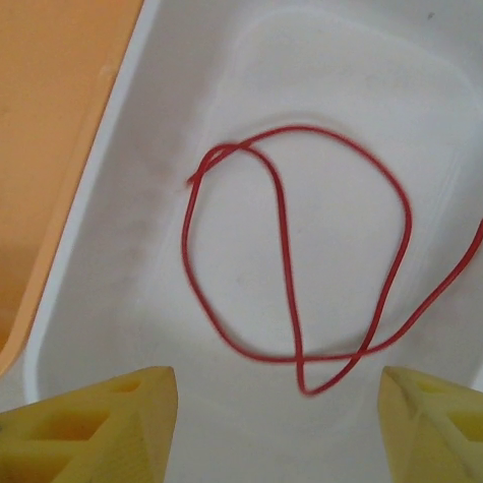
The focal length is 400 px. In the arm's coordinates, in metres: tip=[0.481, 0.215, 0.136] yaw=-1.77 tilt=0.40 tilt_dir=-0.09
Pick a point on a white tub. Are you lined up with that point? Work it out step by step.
White tub: pixel (474, 94)
Spot straight below the gripper: (287, 294)
Offset right in the picture ~ 0.088 m
Offset up in the picture ~ 0.099 m
Picture right, in the arm's axes = (cos(yaw), sin(yaw)) = (cos(-1.77), sin(-1.77)) = (-0.198, -0.980)
Picture up, in the arm's axes = (-sin(yaw), cos(yaw)) = (0.980, -0.198)
Move = offset right * picture right + offset up * picture up = 0.088 * (-0.198, -0.980) + 0.099 * (0.980, -0.198) = (0.080, -0.106) m
Goal = tip + move = (0.481, 0.215) + (0.080, -0.106) = (0.561, 0.109) m
Length of the move = sqrt(0.080**2 + (-0.106)**2) = 0.133 m
Lined up (within 0.02 m)? 0.133 >= 0.02, so no
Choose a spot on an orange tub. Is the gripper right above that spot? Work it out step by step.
Orange tub: pixel (34, 65)
Spot straight below the gripper: (287, 294)
Offset right in the picture ~ -0.131 m
Offset up in the picture ~ 0.117 m
Picture right, in the arm's axes = (cos(yaw), sin(yaw)) = (cos(-1.77), sin(-1.77)) = (-0.198, -0.980)
Picture up, in the arm's axes = (-sin(yaw), cos(yaw)) = (0.980, -0.198)
Move = offset right * picture right + offset up * picture up = -0.131 * (-0.198, -0.980) + 0.117 * (0.980, -0.198) = (0.141, 0.105) m
Goal = tip + move = (0.481, 0.215) + (0.141, 0.105) = (0.622, 0.320) m
Length of the move = sqrt(0.141**2 + 0.105**2) = 0.176 m
Lined up (within 0.02 m)? 0.176 >= 0.02, so no
